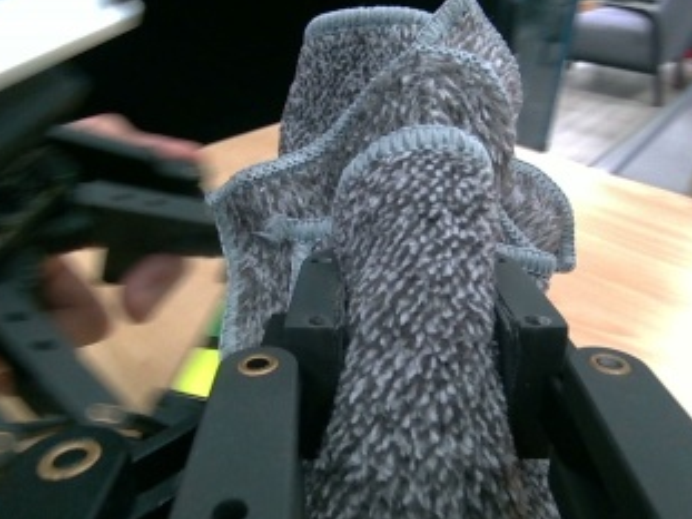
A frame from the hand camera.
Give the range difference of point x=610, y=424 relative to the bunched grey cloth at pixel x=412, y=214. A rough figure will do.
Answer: -25 millimetres
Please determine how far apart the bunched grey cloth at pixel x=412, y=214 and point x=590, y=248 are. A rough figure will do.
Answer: 357 millimetres
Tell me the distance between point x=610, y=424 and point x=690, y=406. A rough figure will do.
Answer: 261 millimetres
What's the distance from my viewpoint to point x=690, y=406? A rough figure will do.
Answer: 257 millimetres
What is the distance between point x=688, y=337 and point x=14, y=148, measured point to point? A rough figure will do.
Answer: 360 millimetres
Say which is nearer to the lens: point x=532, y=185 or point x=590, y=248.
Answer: Point x=532, y=185
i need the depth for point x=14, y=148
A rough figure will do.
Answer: 115 millimetres
